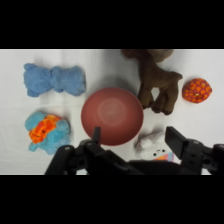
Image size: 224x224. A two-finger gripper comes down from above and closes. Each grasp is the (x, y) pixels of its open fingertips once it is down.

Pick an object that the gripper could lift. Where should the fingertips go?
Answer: [[189, 104], [204, 76]]

